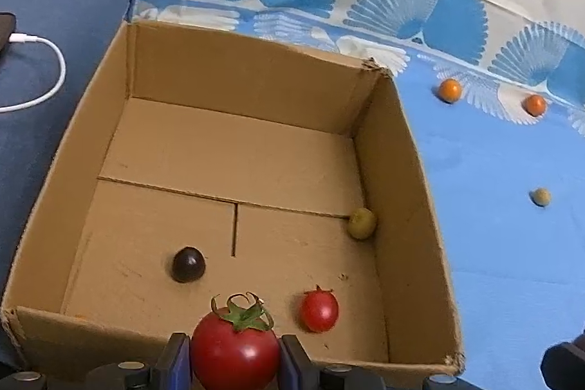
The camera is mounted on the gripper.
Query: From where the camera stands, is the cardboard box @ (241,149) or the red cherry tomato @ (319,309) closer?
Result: red cherry tomato
